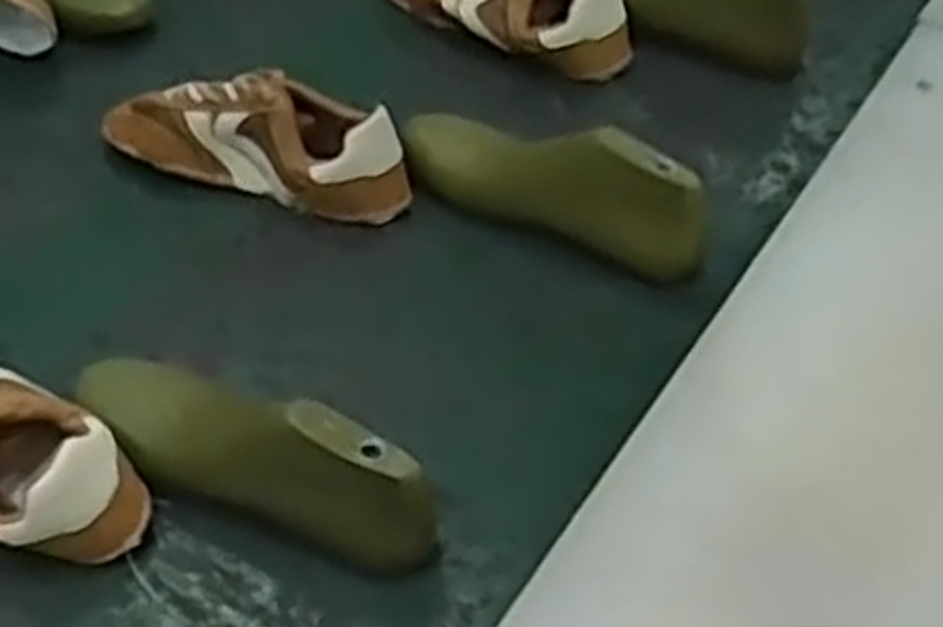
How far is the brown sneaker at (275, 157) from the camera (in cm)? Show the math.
Opposite edges: (110, 110), (412, 197)
True size across the view ≈ 23.0 cm
Size in the image = √((412 - 110)² + (197 - 110)²) = 314 px
Focal length ≈ 1280 px
Depth = focal length × true size / size in the image = 1280 × 23.0 / 314 = 93.8 cm
